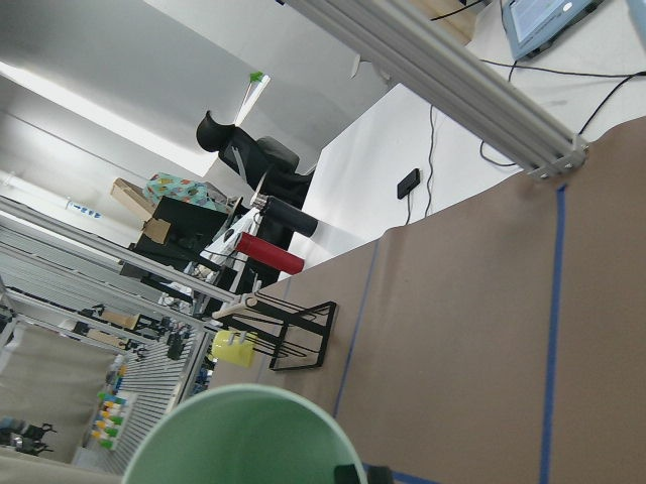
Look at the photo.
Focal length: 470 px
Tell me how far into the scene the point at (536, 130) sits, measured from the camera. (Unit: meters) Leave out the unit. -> 0.511
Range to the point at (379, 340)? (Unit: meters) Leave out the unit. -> 0.685
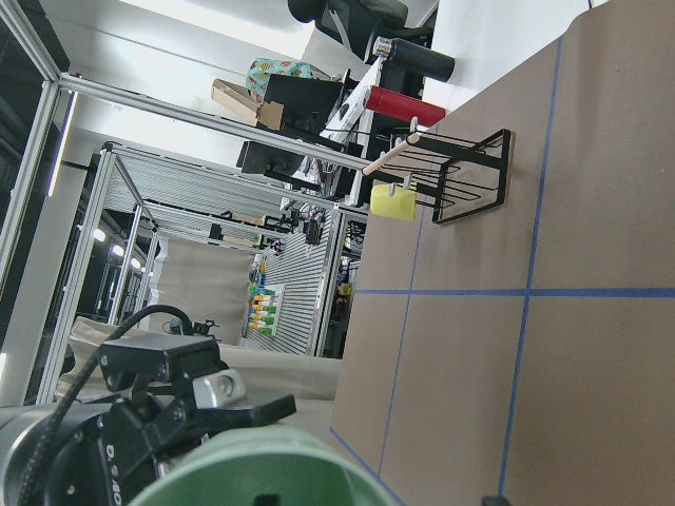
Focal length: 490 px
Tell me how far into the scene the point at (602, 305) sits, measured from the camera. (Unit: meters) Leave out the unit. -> 0.559
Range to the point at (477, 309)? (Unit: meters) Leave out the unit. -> 0.807
